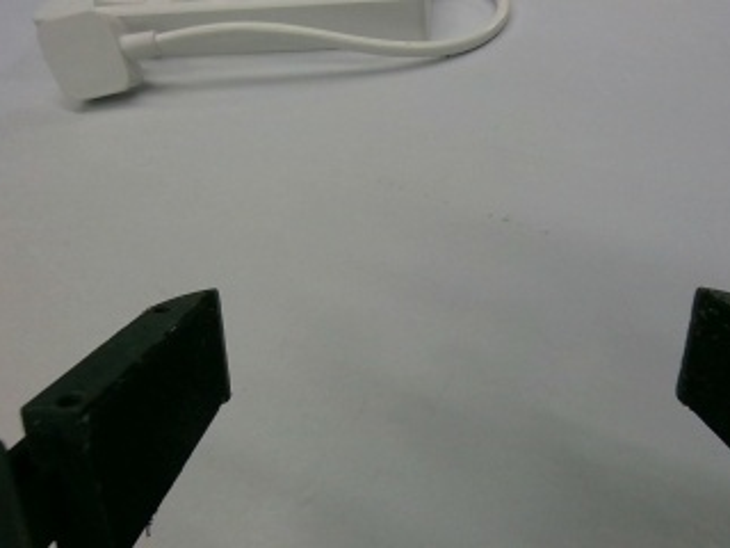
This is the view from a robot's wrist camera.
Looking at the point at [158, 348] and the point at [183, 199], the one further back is the point at [183, 199].
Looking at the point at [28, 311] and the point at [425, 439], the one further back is the point at [28, 311].
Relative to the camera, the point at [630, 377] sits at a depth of 12.7 centimeters.
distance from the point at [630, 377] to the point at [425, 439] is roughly 5.8 centimeters
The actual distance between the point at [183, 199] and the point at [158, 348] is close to 14.2 centimeters.
